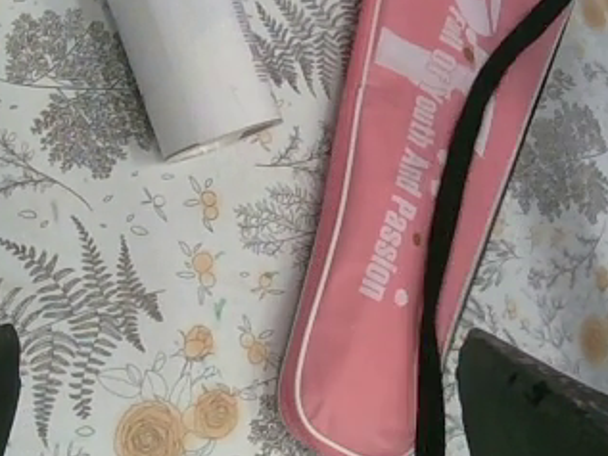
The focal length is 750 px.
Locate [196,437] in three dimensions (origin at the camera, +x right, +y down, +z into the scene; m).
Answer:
(-0.057, 0.111, 0.391)

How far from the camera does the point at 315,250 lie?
1.465 ft

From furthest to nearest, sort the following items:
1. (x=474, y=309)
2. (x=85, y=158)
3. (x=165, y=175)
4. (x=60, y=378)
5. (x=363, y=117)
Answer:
(x=474, y=309) → (x=363, y=117) → (x=165, y=175) → (x=85, y=158) → (x=60, y=378)

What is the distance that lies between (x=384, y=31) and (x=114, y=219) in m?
0.228

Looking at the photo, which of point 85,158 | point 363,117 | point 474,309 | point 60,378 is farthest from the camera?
point 474,309

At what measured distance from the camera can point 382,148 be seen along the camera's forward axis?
47.0cm

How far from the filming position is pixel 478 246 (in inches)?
20.67

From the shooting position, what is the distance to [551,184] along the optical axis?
2.064 ft

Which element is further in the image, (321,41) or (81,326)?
(321,41)

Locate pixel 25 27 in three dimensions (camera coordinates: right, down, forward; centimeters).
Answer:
(-14.0, -10.1, 36.8)

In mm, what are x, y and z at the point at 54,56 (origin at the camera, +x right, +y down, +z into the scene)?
(-128, -88, 375)

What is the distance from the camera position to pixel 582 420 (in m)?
0.098

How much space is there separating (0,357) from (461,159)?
1.337 ft

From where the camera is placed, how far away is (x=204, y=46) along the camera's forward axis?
360mm

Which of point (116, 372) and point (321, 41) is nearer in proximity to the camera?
point (116, 372)

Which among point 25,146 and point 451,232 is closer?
point 25,146

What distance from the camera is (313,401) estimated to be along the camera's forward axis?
40.9 cm

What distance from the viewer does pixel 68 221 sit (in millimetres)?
365

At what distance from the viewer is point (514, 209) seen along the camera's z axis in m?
0.593

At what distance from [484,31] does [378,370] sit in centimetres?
26.8

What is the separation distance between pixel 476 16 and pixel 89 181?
12.37 inches

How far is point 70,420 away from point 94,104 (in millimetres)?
161

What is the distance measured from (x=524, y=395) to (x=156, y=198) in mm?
308
